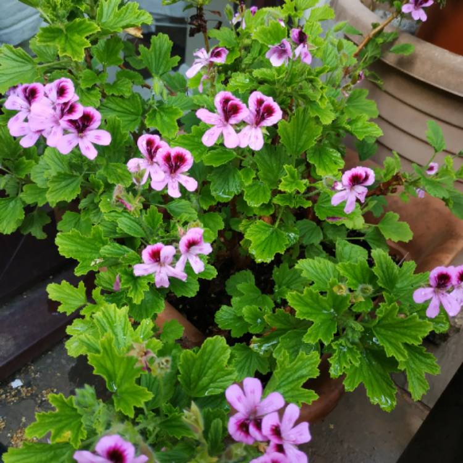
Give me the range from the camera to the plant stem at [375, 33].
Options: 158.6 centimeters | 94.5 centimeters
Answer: 94.5 centimeters
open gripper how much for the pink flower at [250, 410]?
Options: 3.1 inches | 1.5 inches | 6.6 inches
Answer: 1.5 inches
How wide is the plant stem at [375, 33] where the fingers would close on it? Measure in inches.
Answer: 0.3 inches.
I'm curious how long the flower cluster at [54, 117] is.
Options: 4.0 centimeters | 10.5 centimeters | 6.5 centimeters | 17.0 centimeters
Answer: 10.5 centimeters
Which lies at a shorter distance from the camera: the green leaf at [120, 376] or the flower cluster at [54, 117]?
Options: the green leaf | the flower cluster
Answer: the green leaf
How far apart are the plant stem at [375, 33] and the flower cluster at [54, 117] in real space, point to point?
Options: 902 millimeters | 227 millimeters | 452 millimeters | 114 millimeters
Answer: 452 millimeters
